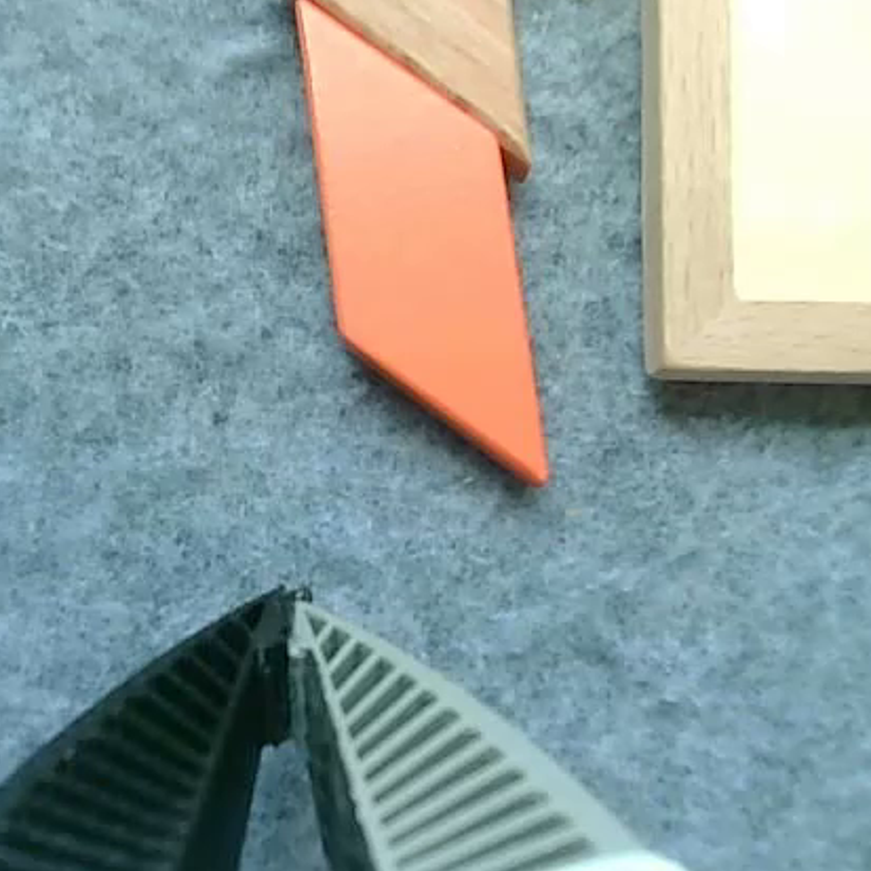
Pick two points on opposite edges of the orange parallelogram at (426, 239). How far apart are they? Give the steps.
Real size ≈ 2.5 cm
Edges: (329, 255), (510, 227)
Size in the image = √((510 - 329)² + (255 - 227)²) = 183 px
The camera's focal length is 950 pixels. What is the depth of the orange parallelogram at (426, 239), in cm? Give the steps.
Depth = focal length · real size / size in the image = 950 · 2.5 / 183 = 13.0 cm
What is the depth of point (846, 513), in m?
0.134
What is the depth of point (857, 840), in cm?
13.1
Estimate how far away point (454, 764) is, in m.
0.094
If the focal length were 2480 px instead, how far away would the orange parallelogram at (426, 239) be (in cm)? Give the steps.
Depth = focal length · real size / size in the image = 2480 · 2.5 / 183 = 33.9 cm
